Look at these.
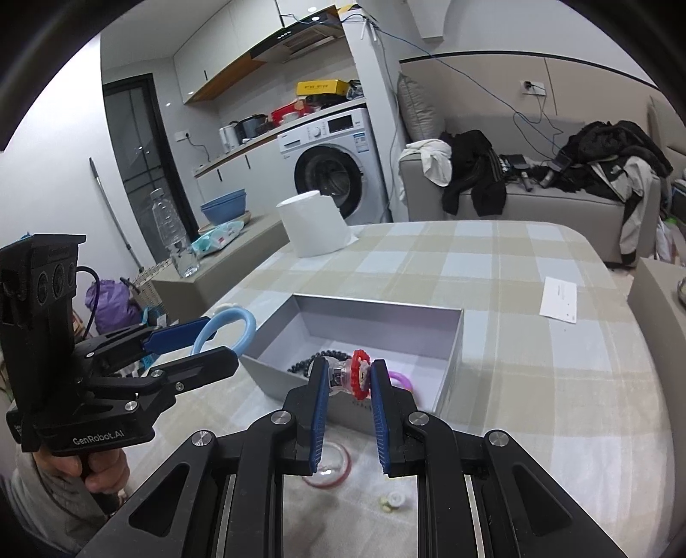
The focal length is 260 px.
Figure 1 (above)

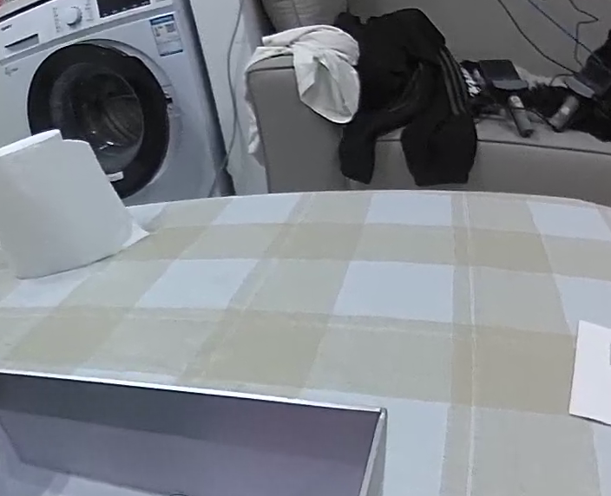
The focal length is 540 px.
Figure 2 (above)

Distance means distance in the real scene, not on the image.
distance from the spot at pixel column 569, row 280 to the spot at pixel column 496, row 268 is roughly 0.06 m
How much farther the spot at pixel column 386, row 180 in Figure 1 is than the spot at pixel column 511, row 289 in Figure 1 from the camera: 1.06 m.
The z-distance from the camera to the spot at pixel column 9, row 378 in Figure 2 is 0.19 m.
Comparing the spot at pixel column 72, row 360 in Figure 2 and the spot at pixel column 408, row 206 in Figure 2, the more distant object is the spot at pixel column 408, row 206 in Figure 2.
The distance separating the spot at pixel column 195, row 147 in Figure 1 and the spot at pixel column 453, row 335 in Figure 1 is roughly 2.74 m.
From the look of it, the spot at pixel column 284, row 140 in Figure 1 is 1.38 m from the camera.
